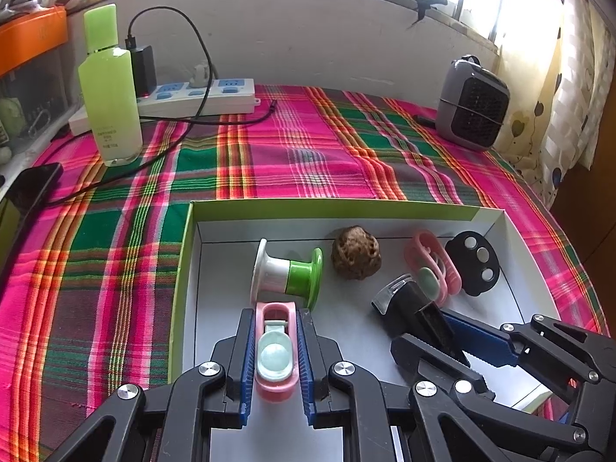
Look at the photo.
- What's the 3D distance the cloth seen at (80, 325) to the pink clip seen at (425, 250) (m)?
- 0.217 metres
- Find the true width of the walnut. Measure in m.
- 0.027 metres
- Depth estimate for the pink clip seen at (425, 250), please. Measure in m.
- 0.150 metres
